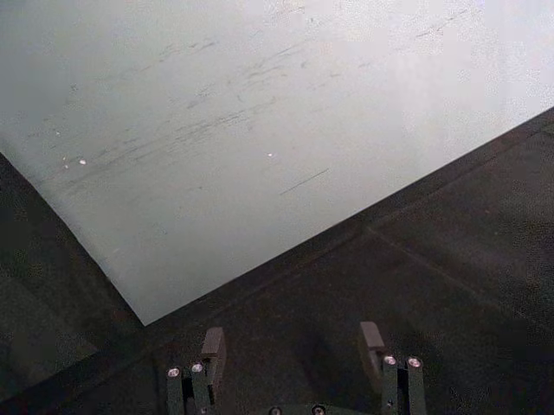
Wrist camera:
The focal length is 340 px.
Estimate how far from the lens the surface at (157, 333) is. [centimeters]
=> About 40.3 cm.
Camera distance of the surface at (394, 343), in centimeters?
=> About 28.5 cm.
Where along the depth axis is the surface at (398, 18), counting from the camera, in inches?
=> About 28.5 in.
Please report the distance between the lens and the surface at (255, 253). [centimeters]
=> About 78.8 cm.
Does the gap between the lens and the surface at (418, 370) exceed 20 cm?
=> Nope.
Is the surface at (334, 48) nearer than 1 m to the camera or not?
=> Yep.
